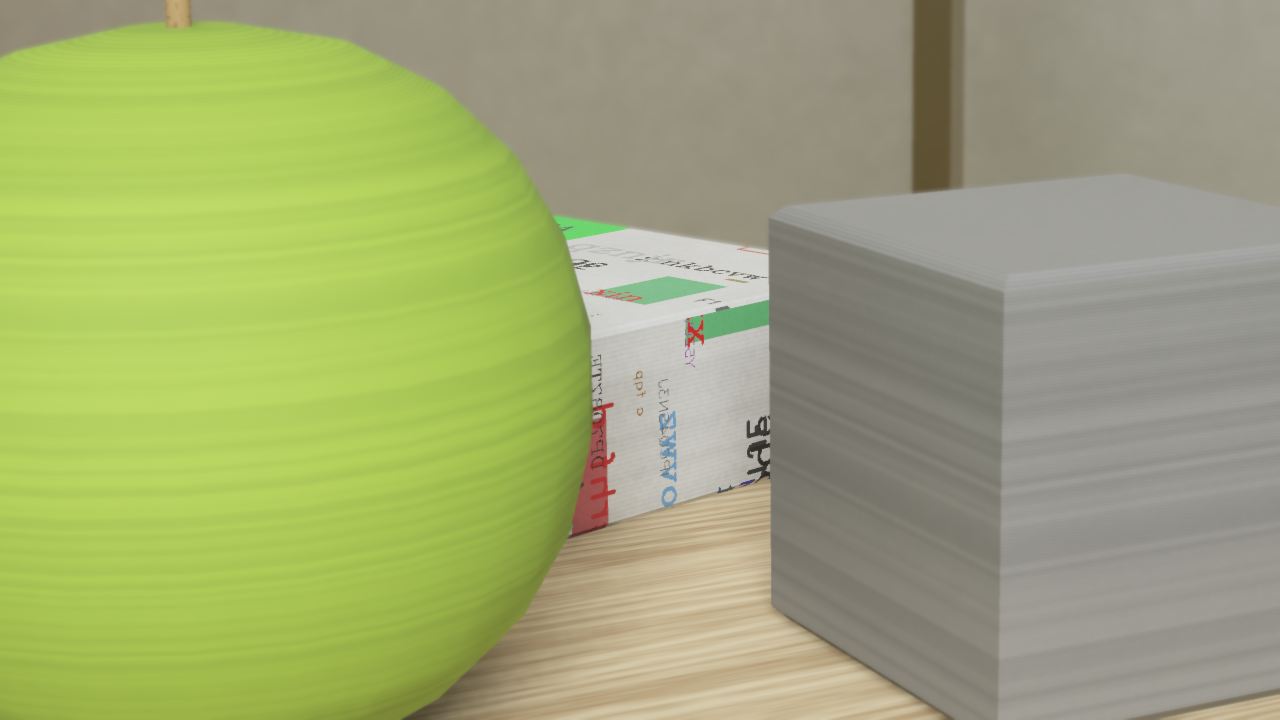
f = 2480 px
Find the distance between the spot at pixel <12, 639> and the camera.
Around 220 mm
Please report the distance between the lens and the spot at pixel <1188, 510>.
Around 252 mm
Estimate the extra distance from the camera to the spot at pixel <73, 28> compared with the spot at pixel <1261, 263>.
Around 4210 mm
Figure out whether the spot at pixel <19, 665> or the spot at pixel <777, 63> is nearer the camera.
The spot at pixel <19, 665>
